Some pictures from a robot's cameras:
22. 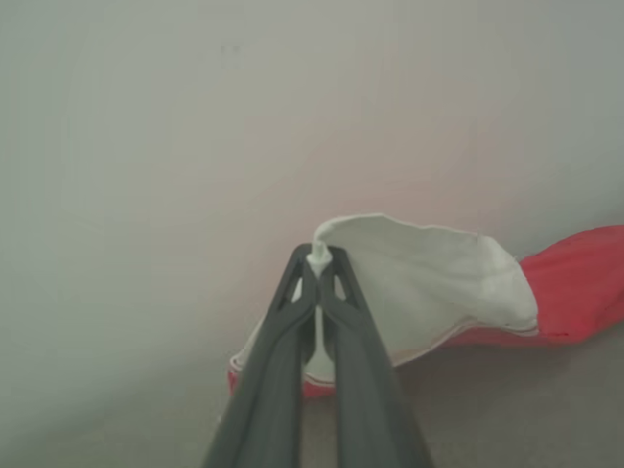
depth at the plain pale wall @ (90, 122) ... 14.1 inches
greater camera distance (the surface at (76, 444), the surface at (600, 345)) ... The surface at (76, 444)
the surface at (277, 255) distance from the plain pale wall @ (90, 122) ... 9.5 inches
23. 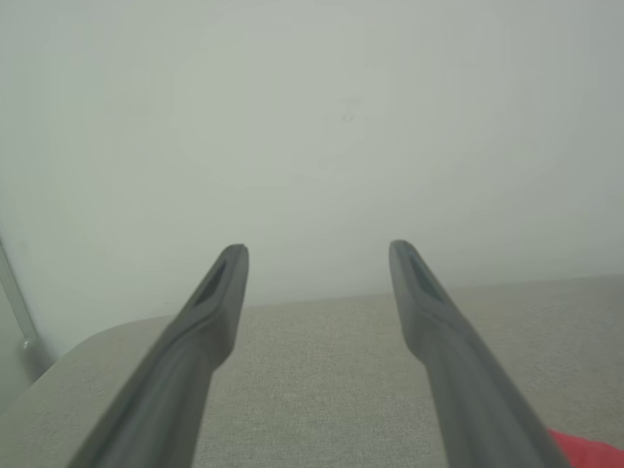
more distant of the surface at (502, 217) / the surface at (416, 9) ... The surface at (502, 217)
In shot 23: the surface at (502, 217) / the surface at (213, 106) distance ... 22.4 inches
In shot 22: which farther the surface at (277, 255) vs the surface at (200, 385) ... The surface at (277, 255)
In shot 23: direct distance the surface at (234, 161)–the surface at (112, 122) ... 8.5 inches
